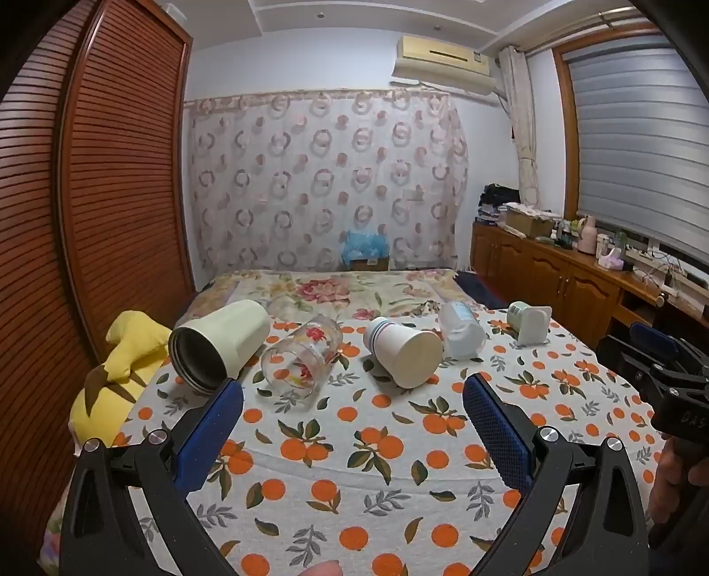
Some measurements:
I'd like the distance from the camera to the surface at (278, 298). -> 1.21 metres.
Depth check: which is nearer the camera, the surface at (540, 284) or the surface at (464, 143)? -> The surface at (540, 284).
The surface at (149, 378) — depth? -> 0.44 metres.
Estimate the camera's range to the surface at (266, 212). -> 2.02 metres.
So which is further, the surface at (339, 203) or the surface at (390, 346)? -> The surface at (339, 203).
Please determine how far apart the surface at (266, 212) and the surface at (390, 346) are. -> 2.03 metres.
Now find how far the surface at (540, 284) is from the surface at (149, 378). -> 1.91 metres.
